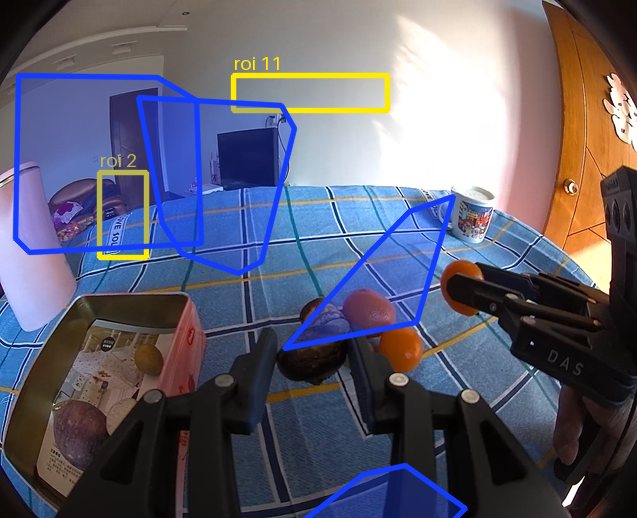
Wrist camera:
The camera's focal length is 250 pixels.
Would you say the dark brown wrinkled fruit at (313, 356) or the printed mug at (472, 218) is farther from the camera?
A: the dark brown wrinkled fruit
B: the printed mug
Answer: B
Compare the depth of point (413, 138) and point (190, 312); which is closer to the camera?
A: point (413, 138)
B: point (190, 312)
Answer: B
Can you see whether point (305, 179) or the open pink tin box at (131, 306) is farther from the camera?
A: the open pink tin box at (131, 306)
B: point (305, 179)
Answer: B
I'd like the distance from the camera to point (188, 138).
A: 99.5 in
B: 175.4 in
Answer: A
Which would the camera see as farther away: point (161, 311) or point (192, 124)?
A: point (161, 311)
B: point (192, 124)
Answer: B
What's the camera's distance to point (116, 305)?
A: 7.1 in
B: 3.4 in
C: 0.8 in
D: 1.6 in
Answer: A
